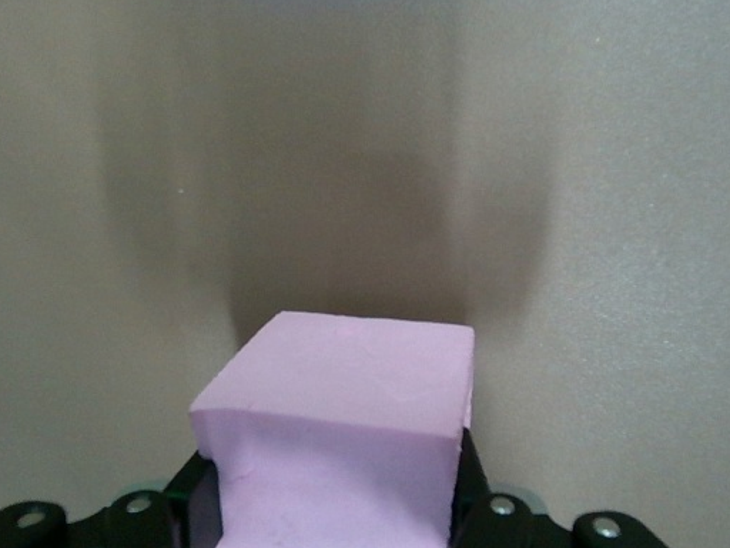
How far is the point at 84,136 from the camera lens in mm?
195

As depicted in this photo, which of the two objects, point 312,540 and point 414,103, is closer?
point 312,540

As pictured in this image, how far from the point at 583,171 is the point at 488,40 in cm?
4.7

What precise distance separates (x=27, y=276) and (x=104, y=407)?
0.060m

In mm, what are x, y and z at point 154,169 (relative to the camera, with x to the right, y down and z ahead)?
(-73, -37, 192)

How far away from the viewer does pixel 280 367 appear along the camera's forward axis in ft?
0.459

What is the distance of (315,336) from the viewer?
0.157m

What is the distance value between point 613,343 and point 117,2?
0.194 m

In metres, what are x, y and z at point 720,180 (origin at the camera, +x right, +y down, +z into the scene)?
(0.100, -0.026, 0.152)

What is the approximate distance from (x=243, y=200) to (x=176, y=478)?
0.094m

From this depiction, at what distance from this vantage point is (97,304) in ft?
0.699

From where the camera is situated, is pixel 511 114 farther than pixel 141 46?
No

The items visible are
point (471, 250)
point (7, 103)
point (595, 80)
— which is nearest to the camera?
point (595, 80)

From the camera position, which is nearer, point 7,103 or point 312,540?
point 312,540

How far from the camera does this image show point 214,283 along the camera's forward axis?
0.199 m

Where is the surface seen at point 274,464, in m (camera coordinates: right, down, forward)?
(-0.020, 0.042, 0.124)

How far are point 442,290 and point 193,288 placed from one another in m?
0.090

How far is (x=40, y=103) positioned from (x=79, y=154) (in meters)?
0.022

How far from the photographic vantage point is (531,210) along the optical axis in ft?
0.546

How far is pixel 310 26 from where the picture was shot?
16.7 cm

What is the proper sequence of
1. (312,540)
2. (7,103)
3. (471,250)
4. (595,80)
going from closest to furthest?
(312,540), (595,80), (471,250), (7,103)

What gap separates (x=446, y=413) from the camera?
121 millimetres

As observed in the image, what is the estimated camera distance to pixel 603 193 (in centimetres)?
16.0
